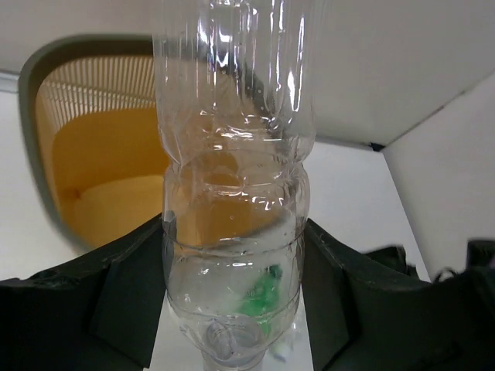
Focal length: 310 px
Prompt: fingertips—the green bottle distance in millimeters? Reply in plain English.
Response: The separation between the fingertips and the green bottle measures 39 mm.

